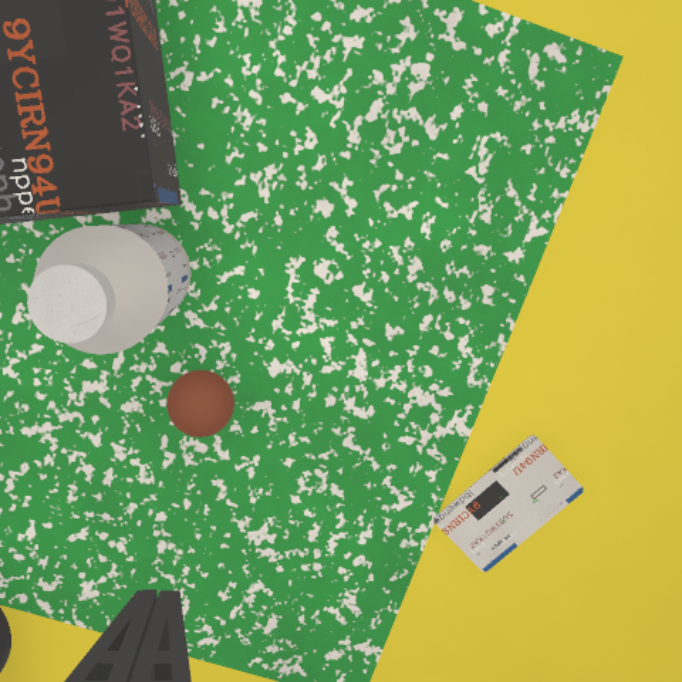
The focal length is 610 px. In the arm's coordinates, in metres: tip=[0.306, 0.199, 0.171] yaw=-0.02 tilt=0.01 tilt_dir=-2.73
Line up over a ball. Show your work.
Ball: at (201, 404)
Going straight down, the gripper lands at: (230, 358)
Gap right in the picture: about -0.015 m
Gap up in the picture: about -0.018 m
Picture right, in the arm's axes = (cos(yaw), sin(yaw)) = (cos(-0.02), sin(-0.02)) = (1.000, -0.020)
Picture up, in the arm's axes = (-sin(yaw), cos(yaw)) = (0.020, 1.000)
Move = gap right * picture right + gap up * picture up = -0.015 * (1.000, -0.020) + (-0.018) * (0.020, 1.000) = (-0.015, -0.018) m
New position = tip + move = (0.306, 0.199) + (-0.015, -0.018) = (0.291, 0.181) m
Length of the move = sqrt((-0.015)^2 + (-0.018)^2) = 0.023 m
Lined up before the move (within 0.02 m)? 0.023 >= 0.02, so no
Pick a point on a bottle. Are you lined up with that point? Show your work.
Bottle: at (108, 286)
Going straight down, the gripper lands at: (230, 358)
Gap right in the picture: about -0.040 m
Gap up in the picture: about 0.058 m
Picture right, in the arm's axes = (cos(yaw), sin(yaw)) = (cos(-0.02), sin(-0.02)) = (1.000, -0.020)
Picture up, in the arm's axes = (-sin(yaw), cos(yaw)) = (0.020, 1.000)
Move = gap right * picture right + gap up * picture up = -0.040 * (1.000, -0.020) + 0.058 * (0.020, 1.000) = (-0.039, 0.059) m
New position = tip + move = (0.306, 0.199) + (-0.039, 0.059) = (0.267, 0.258) m
Length of the move = sqrt((-0.039)^2 + 0.059^2) = 0.071 m
Lined up (within 0.02 m)? 0.071 >= 0.02, so no
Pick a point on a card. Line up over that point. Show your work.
Card: at (509, 503)
Going straight down, the gripper lands at: (230, 358)
Gap right in the picture: about 0.182 m
Gap up in the picture: about -0.094 m
Picture right, in the arm's axes = (cos(yaw), sin(yaw)) = (cos(-0.02), sin(-0.02)) = (1.000, -0.020)
Picture up, in the arm's axes = (-sin(yaw), cos(yaw)) = (0.020, 1.000)
Move = gap right * picture right + gap up * picture up = 0.182 * (1.000, -0.020) + (-0.094) * (0.020, 1.000) = (0.180, -0.098) m
New position = tip + move = (0.306, 0.199) + (0.180, -0.098) = (0.486, 0.101) m
Length of the move = sqrt(0.180^2 + (-0.098)^2) = 0.205 m
Lined up before the move (within 0.02 m)? 0.205 >= 0.02, so no
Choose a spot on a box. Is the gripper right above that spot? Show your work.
Box: at (19, 108)
Going straight down, the gripper lands at: (230, 358)
Gap right in the picture: about -0.088 m
Gap up in the picture: about 0.130 m
Picture right, in the arm's axes = (cos(yaw), sin(yaw)) = (cos(-0.02), sin(-0.02)) = (1.000, -0.020)
Picture up, in the arm's axes = (-sin(yaw), cos(yaw)) = (0.020, 1.000)
Move = gap right * picture right + gap up * picture up = -0.088 * (1.000, -0.020) + 0.130 * (0.020, 1.000) = (-0.085, 0.132) m
New position = tip + move = (0.306, 0.199) + (-0.085, 0.132) = (0.221, 0.331) m
Length of the move = sqrt((-0.085)^2 + 0.132^2) = 0.157 m
Lined up (within 0.02 m)? 0.157 >= 0.02, so no
